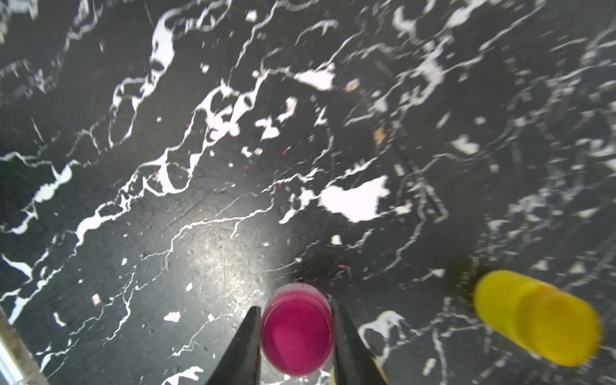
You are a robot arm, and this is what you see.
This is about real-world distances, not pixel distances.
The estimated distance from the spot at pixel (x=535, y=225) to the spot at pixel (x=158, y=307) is twenty-three centimetres.
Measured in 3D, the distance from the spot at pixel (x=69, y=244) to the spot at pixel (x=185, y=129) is ten centimetres.
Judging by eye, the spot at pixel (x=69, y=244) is thirteen centimetres from the camera.
